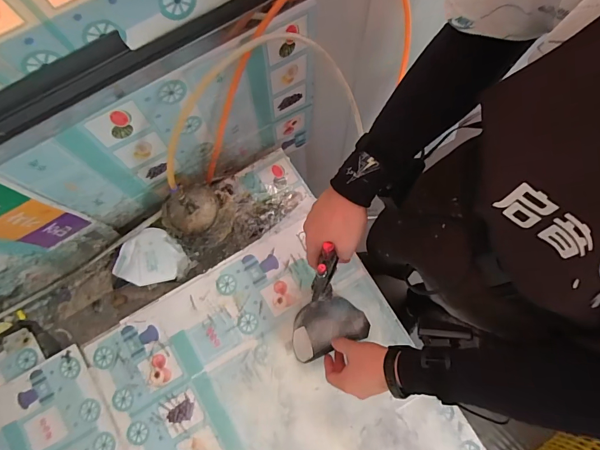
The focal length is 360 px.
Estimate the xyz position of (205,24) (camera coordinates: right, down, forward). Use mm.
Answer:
(-110, -234, 425)

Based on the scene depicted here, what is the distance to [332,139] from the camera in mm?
1054

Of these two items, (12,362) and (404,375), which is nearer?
(404,375)

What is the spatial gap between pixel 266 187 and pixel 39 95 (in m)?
0.415

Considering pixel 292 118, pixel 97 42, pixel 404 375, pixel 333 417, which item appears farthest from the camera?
pixel 292 118

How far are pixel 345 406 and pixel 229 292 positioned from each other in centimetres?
29.7

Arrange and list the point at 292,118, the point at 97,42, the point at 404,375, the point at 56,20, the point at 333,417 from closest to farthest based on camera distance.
1. the point at 56,20
2. the point at 97,42
3. the point at 404,375
4. the point at 333,417
5. the point at 292,118

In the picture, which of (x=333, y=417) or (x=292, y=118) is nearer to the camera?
(x=333, y=417)

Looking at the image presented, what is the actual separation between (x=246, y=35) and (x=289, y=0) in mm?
69

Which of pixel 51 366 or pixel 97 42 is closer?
pixel 97 42

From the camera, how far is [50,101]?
404mm

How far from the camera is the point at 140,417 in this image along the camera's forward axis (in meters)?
0.649

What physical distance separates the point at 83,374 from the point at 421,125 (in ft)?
2.334

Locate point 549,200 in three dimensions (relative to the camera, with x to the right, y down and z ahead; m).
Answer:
(0.193, -0.019, 0.275)

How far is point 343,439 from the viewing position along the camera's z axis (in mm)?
624

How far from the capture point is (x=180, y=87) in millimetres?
486

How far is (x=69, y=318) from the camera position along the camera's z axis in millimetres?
697

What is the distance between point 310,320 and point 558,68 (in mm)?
532

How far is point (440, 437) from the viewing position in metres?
0.630

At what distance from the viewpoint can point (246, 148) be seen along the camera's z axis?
720mm

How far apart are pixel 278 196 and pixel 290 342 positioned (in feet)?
0.946

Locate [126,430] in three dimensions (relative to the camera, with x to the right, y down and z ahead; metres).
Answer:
(-0.310, 0.368, 0.645)

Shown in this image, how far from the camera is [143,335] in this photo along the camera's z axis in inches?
26.79
